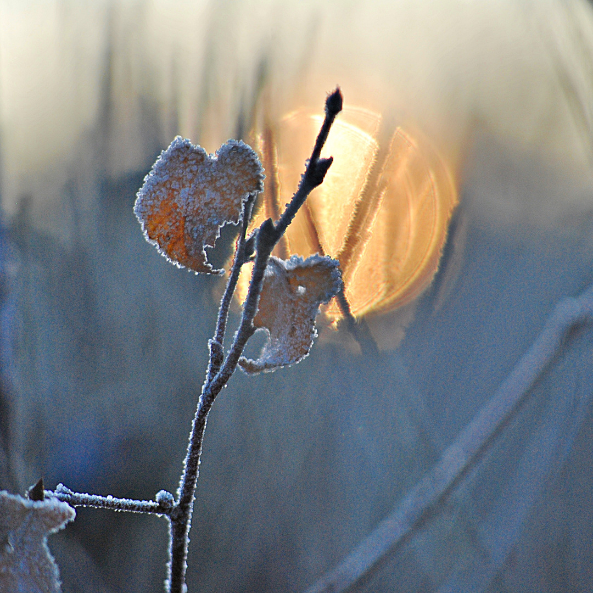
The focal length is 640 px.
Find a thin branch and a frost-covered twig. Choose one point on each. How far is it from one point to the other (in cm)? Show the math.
Thin branch: at (231, 287), depth ≈ 11.7 cm
Frost-covered twig: at (112, 502), depth ≈ 12.2 cm
Offset in the image plane ≈ 4.7 cm
Depth offset = 12.2 − 11.7 = 0.5 cm
Total distance = √(offset in the image plane² + depth offset²) = √(4.7² + 0.5²) = 4.7 cm
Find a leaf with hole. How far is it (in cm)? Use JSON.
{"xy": [292, 308], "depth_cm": 13.3}
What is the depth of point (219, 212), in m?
0.134
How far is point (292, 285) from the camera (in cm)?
13.3
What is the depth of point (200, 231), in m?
0.137
